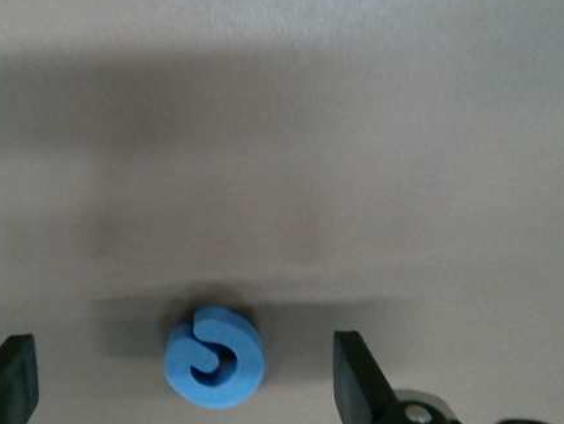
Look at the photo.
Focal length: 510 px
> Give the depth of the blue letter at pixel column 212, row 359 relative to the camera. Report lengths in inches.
roughly 6.3 inches
